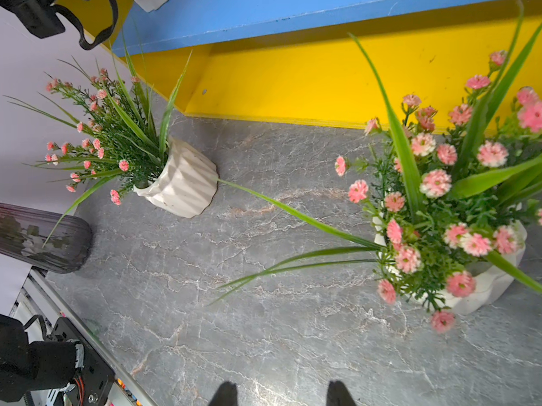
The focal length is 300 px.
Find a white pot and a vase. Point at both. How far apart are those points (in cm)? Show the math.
White pot: at (182, 191), depth ≈ 38.8 cm
Vase: at (5, 228), depth ≈ 46.7 cm
Difference across the image ≈ 30.4 cm
Depth difference = 46.7 - 38.8 = 7.9 cm
Distance = sqrt(difference across the image^2 + depth difference^2) = sqrt(30.4^2 + 7.9^2) = 31.4 cm
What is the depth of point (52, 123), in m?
0.614
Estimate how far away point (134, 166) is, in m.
0.329
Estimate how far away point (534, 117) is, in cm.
10.2
